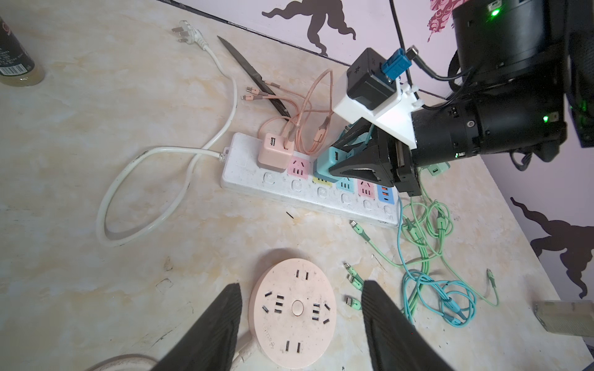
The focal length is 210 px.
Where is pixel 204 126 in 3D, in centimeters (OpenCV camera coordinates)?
(-14.7, -7.4, 32.0)

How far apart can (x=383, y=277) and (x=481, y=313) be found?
219mm

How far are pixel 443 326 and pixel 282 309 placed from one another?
285 millimetres

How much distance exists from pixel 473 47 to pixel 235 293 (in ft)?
0.79

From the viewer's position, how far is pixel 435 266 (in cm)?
38.4

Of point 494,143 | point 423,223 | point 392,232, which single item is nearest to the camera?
point 494,143

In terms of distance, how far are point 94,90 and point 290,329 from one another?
1.242 ft

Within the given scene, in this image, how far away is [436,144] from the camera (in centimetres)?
20.2

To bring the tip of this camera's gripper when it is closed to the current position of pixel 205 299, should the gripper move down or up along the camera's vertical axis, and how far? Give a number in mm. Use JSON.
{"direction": "down", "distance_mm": 76}

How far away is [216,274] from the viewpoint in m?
0.24

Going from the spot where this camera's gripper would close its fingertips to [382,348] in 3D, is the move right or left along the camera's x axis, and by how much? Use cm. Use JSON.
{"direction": "right", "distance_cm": 3.1}

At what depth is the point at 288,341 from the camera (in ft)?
0.72

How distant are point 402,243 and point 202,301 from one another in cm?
32.9

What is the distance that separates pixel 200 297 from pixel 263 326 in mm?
76

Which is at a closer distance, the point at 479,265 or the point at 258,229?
the point at 258,229

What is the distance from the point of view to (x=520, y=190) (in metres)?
0.64

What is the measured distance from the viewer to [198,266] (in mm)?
240

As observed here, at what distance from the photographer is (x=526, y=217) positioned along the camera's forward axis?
2.040 feet

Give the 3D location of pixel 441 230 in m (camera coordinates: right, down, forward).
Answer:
(0.284, 0.100, 0.414)

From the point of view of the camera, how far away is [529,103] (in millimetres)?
167

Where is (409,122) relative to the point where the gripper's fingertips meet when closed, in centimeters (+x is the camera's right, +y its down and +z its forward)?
(10.7, -10.1, 10.7)

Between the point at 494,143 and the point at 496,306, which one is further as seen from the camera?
the point at 496,306

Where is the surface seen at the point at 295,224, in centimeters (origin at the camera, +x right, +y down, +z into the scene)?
(-0.5, 6.6, 31.0)

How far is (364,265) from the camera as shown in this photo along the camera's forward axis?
326mm

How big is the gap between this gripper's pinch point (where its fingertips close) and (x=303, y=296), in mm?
169

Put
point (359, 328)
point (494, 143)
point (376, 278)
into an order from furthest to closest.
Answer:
point (376, 278)
point (359, 328)
point (494, 143)

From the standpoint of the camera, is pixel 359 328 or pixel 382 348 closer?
pixel 382 348
